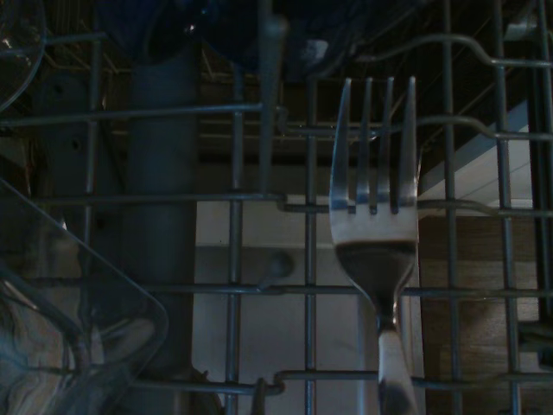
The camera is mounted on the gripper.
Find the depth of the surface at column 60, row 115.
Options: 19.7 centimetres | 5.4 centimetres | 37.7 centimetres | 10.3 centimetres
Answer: 19.7 centimetres
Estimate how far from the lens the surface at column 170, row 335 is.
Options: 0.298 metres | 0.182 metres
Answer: 0.182 metres
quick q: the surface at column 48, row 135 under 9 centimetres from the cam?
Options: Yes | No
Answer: No
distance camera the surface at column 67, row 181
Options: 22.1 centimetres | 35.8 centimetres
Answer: 22.1 centimetres
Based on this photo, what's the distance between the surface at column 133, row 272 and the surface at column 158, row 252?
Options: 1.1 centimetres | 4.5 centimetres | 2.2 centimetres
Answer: 1.1 centimetres
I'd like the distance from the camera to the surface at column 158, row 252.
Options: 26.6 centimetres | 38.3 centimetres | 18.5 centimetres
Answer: 18.5 centimetres
